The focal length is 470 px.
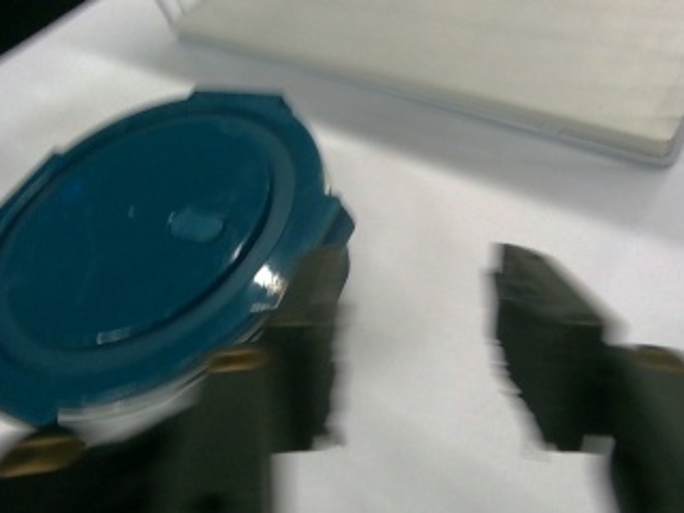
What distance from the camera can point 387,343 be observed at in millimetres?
203

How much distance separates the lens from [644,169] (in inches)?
8.50

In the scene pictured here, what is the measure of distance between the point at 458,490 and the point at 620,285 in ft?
0.353

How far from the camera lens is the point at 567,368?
0.226ft

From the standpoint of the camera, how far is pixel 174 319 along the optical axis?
150 mm

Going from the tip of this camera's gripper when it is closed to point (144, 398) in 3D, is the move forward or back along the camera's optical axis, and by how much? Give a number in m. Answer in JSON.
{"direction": "forward", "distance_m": 0.030}

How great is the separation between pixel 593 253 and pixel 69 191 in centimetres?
22.7

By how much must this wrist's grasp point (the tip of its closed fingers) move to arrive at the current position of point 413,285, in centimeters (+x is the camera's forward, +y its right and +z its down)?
(10.4, 1.6, 0.7)

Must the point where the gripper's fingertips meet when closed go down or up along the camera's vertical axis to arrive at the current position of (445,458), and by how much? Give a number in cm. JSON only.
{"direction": "down", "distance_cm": 6.9}

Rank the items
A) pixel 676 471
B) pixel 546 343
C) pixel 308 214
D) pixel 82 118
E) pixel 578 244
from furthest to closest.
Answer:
pixel 82 118 > pixel 578 244 > pixel 308 214 > pixel 546 343 > pixel 676 471

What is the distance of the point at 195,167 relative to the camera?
189mm

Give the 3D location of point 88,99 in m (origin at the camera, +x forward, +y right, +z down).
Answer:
(0.389, -0.203, -0.127)

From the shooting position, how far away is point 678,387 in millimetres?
59

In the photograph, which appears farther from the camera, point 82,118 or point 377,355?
point 82,118

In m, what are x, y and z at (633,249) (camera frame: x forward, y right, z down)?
(0.195, 0.129, -0.003)

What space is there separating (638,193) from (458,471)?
15.3cm

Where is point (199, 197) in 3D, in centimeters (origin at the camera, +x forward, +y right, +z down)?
(17.8, -5.3, -2.2)

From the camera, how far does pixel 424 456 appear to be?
17.3cm

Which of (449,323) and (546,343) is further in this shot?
(449,323)

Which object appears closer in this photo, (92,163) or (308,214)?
(308,214)

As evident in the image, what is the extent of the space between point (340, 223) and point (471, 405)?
0.288 feet

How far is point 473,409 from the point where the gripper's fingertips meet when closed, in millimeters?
91

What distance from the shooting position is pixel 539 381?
7.5 cm

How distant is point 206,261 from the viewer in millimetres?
159

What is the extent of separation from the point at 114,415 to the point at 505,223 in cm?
17.8

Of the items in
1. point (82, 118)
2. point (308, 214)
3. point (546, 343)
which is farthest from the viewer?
point (82, 118)

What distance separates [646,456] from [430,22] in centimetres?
31.8
